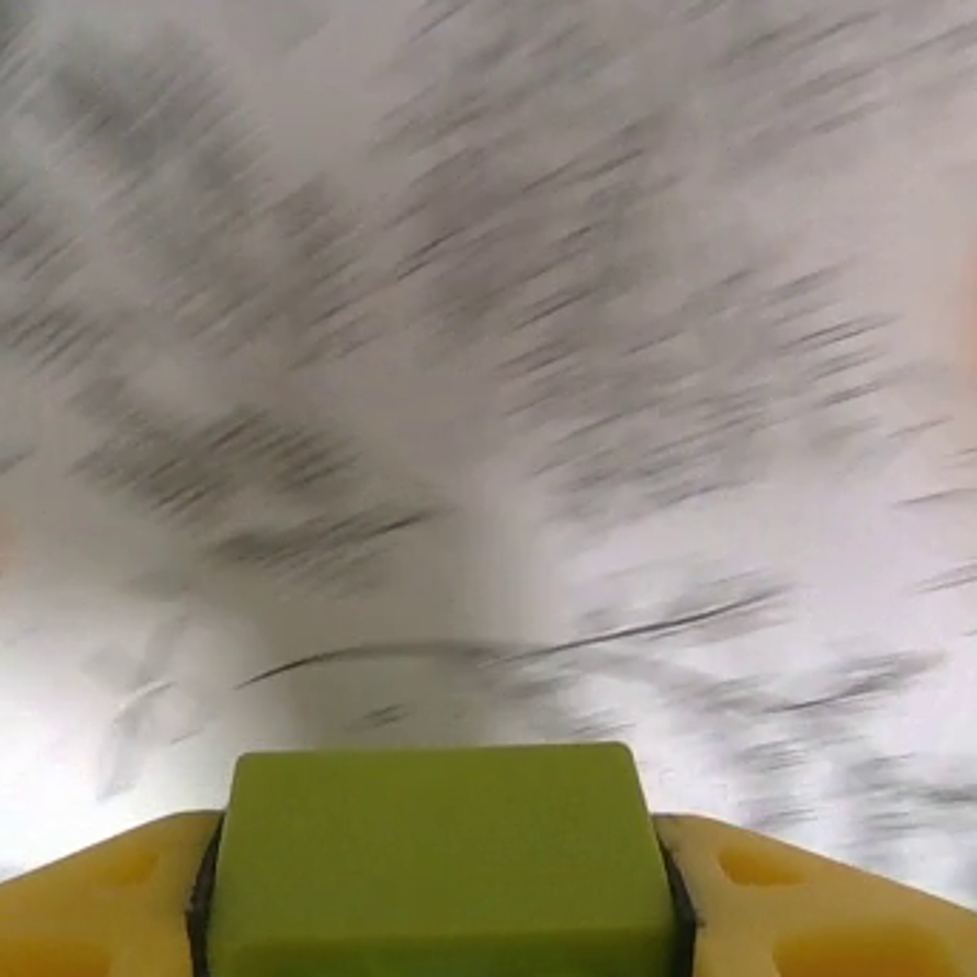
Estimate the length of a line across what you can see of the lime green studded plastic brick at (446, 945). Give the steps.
True span ≈ 3.0 cm
Edge pixels: (208, 945), (674, 945)
Apparent span = 674 - 208 = 466 px
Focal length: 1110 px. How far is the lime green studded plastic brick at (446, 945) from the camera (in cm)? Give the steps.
Distance from the camera = focal length · true span / apparent span = 1110 · 3.0 / 466 = 7.1 cm
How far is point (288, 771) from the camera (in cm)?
8.5
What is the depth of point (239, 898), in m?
0.076
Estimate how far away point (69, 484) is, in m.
0.110
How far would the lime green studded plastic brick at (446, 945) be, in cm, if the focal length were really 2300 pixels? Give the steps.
Distance from the camera = focal length · true span / apparent span = 2300 · 3.0 / 466 = 14.8 cm
